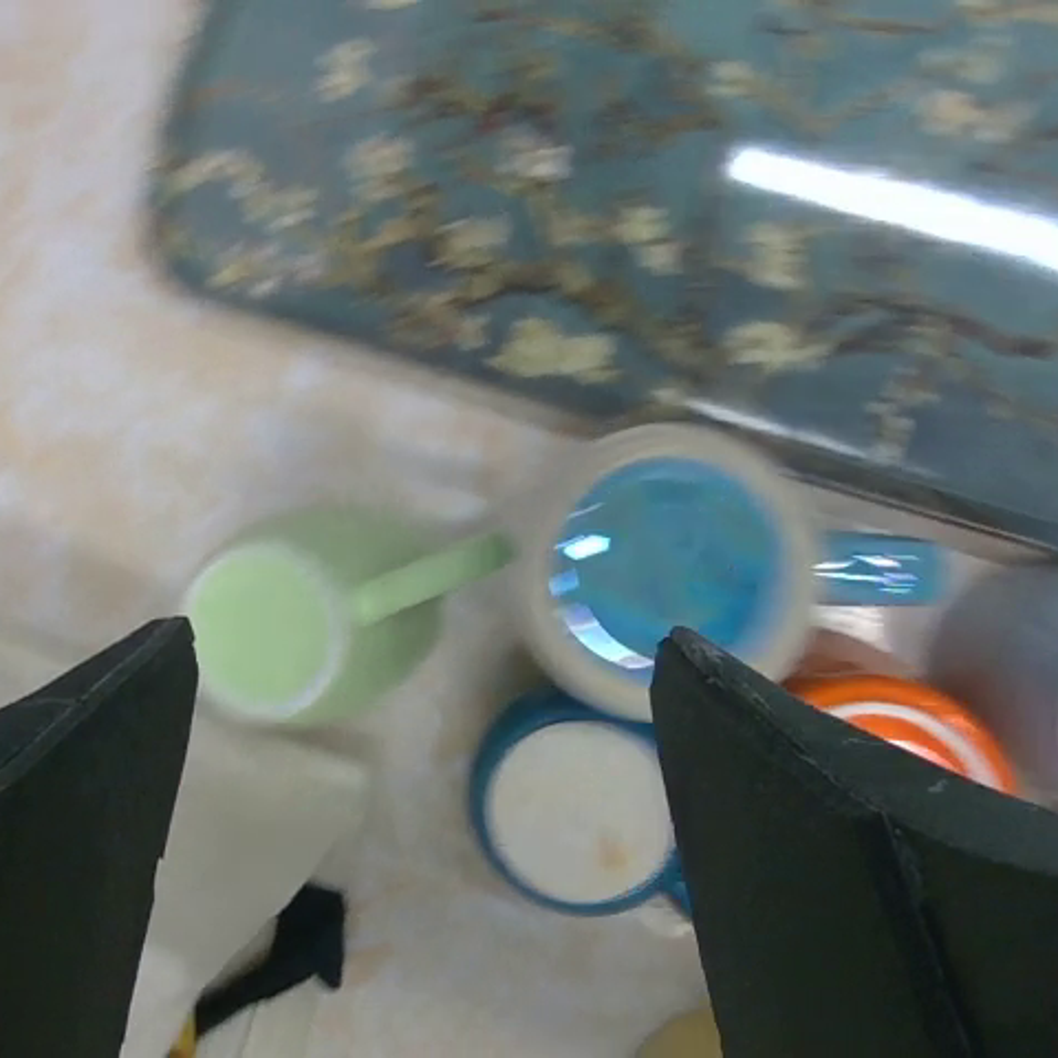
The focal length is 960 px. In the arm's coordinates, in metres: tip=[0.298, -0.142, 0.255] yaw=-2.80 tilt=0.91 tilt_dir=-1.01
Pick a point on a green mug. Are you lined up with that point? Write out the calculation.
Green mug: pixel (311, 611)
Where the gripper would land if lowered straight down: (530, 604)
Gap right in the image ≈ -0.069 m
Gap up in the image ≈ -0.004 m
Image right, in the arm's axes = (cos(yaw), sin(yaw)) = (cos(-2.80), sin(-2.80)) = (-0.942, -0.335)
Image up, in the arm's axes = (-sin(yaw), cos(yaw)) = (0.335, -0.942)
Move = gap right × image right + gap up × image up = -0.069 × (-0.942, -0.335) + (-0.004) × (0.335, -0.942) = (0.064, 0.027) m
Target = tip + move = (0.298, -0.142) + (0.064, 0.027) = (0.362, -0.115) m
Distance to move = √(0.064² + 0.027²) = 0.069 m
Lined up (within 0.02 m)? 0.069 ≥ 0.02, so no
